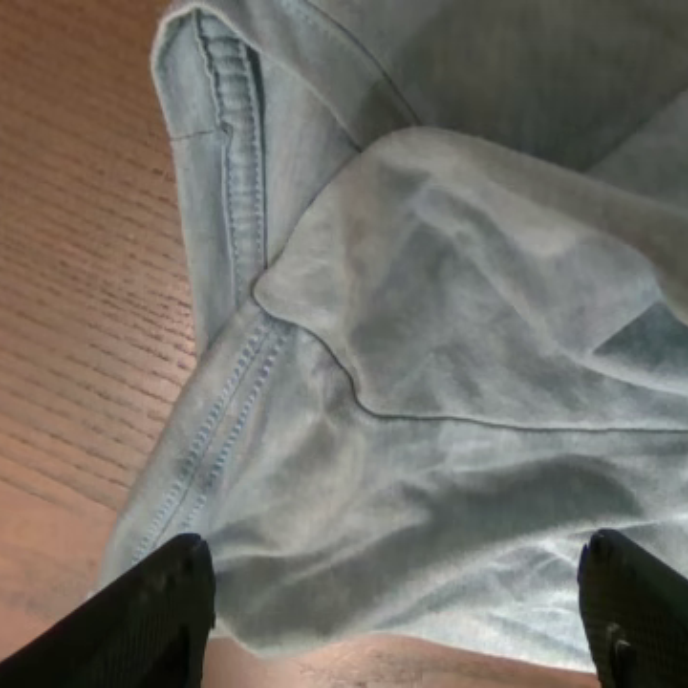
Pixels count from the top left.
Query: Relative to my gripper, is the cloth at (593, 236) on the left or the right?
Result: Right.
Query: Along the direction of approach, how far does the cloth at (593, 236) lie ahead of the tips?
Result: 6.4cm.
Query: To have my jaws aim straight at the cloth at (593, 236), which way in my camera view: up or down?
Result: Up.
